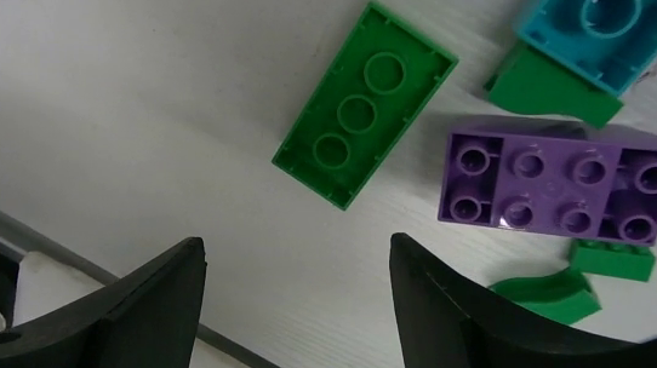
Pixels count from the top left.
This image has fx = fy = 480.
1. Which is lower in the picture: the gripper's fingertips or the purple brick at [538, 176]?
In the picture, the gripper's fingertips appear lower than the purple brick at [538, 176].
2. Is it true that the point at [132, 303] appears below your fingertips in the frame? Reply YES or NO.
YES.
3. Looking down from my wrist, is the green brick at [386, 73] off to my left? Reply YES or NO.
NO
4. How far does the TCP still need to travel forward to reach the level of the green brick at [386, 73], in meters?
Around 0.040 m to go.
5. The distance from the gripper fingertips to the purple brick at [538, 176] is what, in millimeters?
About 74 mm straight-line.
